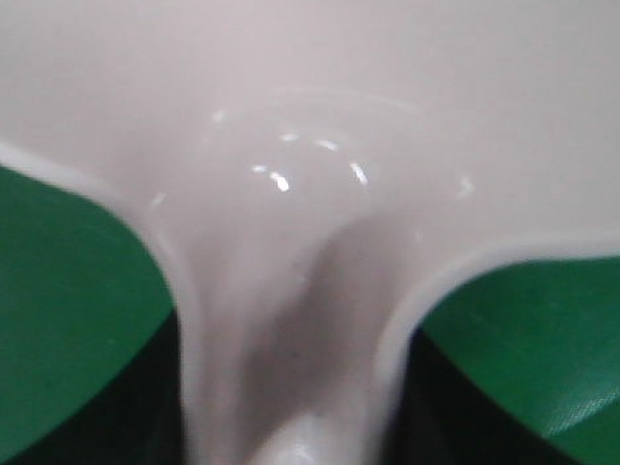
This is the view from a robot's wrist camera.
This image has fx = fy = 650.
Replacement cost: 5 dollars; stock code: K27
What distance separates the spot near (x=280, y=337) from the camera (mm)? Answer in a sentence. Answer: From the look of it, the spot near (x=280, y=337) is 104 mm from the camera.
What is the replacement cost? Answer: 5 dollars
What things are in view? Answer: A shiny pale object very close to the camera, with a green surface and dark shadows behind it.
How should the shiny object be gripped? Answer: Gently but firmly, at its narrow part
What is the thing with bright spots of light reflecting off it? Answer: A smooth, glossy, pale pinkish-white object
